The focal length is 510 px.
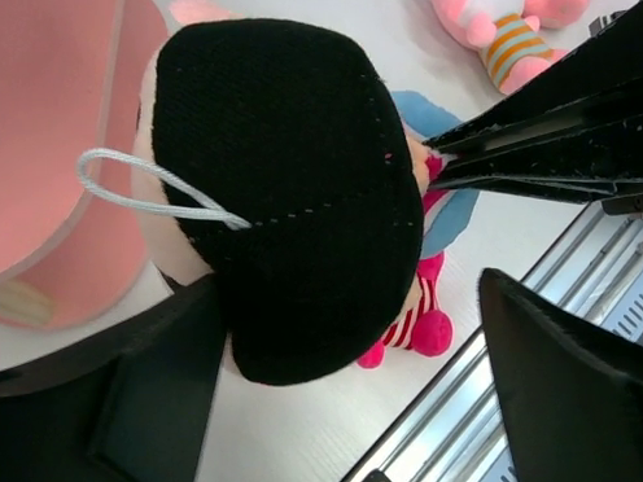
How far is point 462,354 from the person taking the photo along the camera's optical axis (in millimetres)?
512

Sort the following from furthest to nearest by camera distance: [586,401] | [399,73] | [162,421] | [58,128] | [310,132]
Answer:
[399,73] → [58,128] → [310,132] → [162,421] → [586,401]

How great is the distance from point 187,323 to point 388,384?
1.356ft

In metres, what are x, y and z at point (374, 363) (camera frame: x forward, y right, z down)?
(0.439, 0.045, 0.105)

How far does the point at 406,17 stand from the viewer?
2.054 feet

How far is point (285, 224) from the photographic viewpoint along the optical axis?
13.7cm

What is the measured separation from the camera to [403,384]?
0.500 metres

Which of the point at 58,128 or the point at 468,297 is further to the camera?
the point at 468,297

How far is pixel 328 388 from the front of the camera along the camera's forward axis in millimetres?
494

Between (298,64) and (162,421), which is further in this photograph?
(298,64)

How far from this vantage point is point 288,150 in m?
0.137

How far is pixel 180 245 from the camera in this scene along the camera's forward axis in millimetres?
142

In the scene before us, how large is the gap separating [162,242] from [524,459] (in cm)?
10.6

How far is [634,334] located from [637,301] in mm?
38

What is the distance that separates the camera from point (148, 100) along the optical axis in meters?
0.139

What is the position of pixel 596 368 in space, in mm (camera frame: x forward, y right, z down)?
(75, 42, 19)

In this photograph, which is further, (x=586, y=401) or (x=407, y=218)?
(x=407, y=218)

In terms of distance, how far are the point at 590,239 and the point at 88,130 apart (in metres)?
0.516

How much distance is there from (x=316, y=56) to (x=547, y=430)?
0.357ft

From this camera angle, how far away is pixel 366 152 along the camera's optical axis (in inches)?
5.50

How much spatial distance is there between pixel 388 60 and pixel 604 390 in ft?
1.929

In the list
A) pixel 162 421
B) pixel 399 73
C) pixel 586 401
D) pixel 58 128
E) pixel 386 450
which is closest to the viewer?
pixel 586 401

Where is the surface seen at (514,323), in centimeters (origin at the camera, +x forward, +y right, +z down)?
(11.4, 4.4, 1.9)
